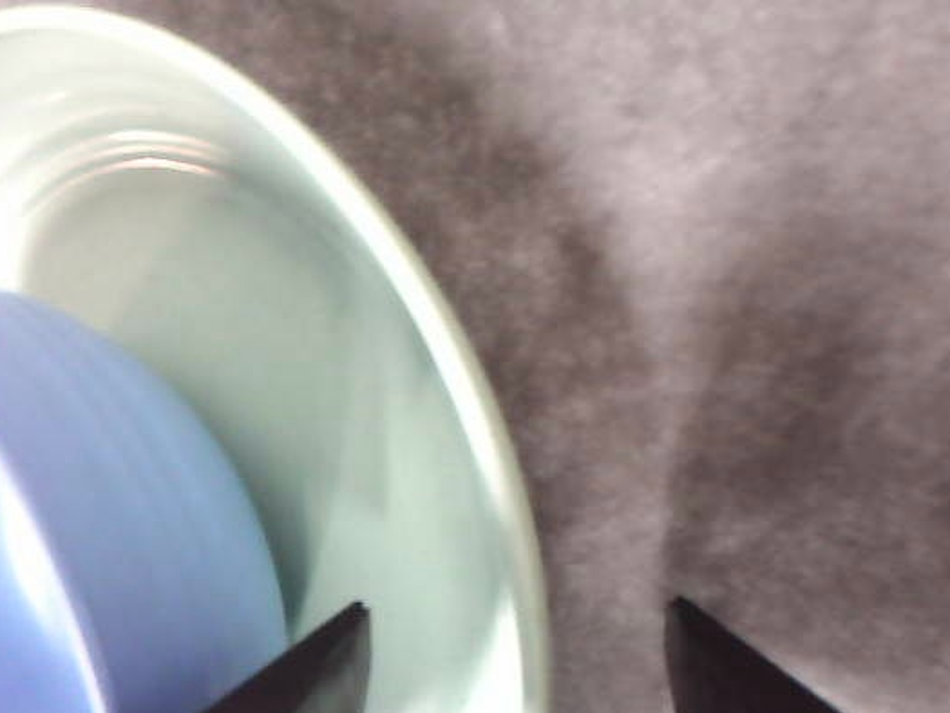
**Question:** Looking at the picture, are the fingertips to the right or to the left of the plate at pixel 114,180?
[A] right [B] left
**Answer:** A

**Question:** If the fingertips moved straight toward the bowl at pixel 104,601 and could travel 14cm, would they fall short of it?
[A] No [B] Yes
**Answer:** A

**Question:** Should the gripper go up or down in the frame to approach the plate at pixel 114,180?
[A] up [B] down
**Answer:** A

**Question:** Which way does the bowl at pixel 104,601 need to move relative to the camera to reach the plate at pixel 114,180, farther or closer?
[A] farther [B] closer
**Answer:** A

